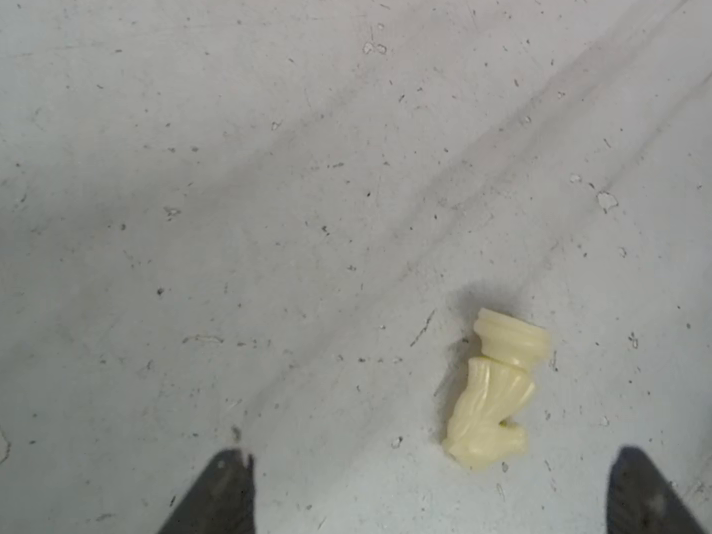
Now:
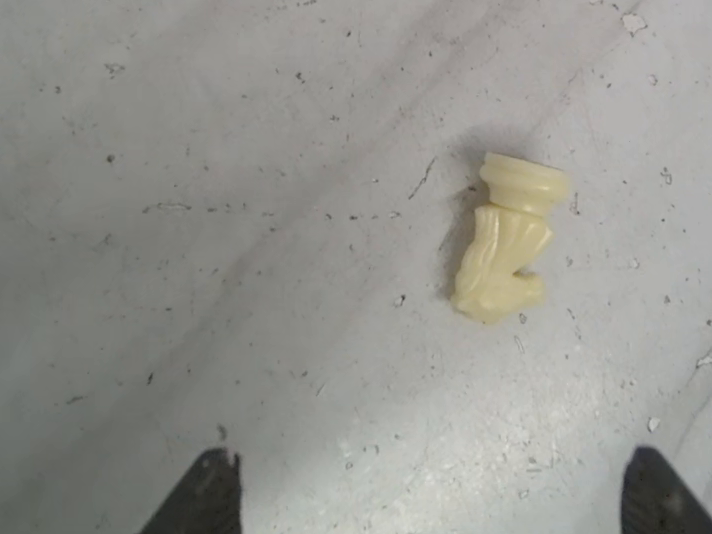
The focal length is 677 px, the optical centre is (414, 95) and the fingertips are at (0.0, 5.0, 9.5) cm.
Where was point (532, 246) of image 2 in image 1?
[517, 398]
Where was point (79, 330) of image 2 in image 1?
[115, 449]
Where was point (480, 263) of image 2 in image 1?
[470, 411]
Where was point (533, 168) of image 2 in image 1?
[519, 325]
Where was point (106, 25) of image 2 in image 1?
[169, 174]
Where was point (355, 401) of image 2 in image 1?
out of view
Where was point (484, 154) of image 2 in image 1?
[478, 309]
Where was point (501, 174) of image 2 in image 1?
[492, 328]
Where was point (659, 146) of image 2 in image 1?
[627, 312]
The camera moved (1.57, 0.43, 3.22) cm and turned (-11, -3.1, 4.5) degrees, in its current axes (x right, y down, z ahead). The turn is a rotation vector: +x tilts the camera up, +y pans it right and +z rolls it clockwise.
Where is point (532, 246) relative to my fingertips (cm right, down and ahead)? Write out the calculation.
Match in image 1: (517, 398)
Lens distortion: small
Without the rotation = (517, 398) rotated by (11, 3.1, -4.5) degrees = (565, 245)
Parallax in x = 565 - 532 = 33 px
Pixels from centre = 565 - 414 = 151 px
Depth = (focal length * move right - pixels from centre * move ahead) / parallax = (677 * 1.57 - 151 * 3.22) / 33 = (1062.89 - 486.22) / 33 = 576.67 / 33 = 17.5 cm
Right of the camera ≈ 3.0 cm
Down from the camera ≈ 3.6 cm
From the fingertips = (right, down, depth) - fingertips = (3.0, 3.6, 17.5) - (0.0, 5.0, 9.5) = (3.0, -1.4, 8.0) cm
Is that point where the fingertips would close? no
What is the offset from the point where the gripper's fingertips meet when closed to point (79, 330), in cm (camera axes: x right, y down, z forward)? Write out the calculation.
Match in image 1: (115, 449)
Lens distortion: small
Without the rotation = (115, 449) rotated by (11, 3.1, -4.5) degrees = (200, 310)
Parallax in x = 200 - 79 = 121 px
Pixels from centre = 200 - 414 = -214 px
Depth = (focal length * move right - pixels from centre * move ahead) / parallax = (677 * 1.57 - (-214) * 3.22) / 121 = (1062.89 - (-689.08)) / 121 = 1751.97 / 121 = 14.5 cm
Right of the camera ≈ -7.2 cm
Down from the camera ≈ 4.7 cm
From the fingertips = (right, down, depth) - fingertips = (-7.2, 4.7, 14.5) - (0.0, 5.0, 9.5) = (-7.2, -0.3, 5.0) cm
Is that point where the fingertips would close? no
